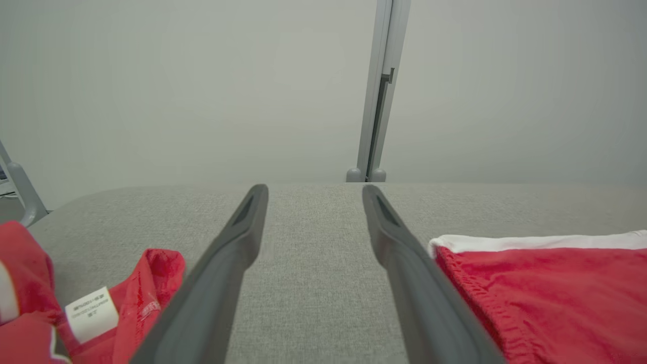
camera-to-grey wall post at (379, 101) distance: 61 cm.
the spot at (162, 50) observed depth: 52 cm.
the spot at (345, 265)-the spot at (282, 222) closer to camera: The spot at (345, 265).
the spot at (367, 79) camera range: 57 cm.
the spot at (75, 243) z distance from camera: 25 cm.
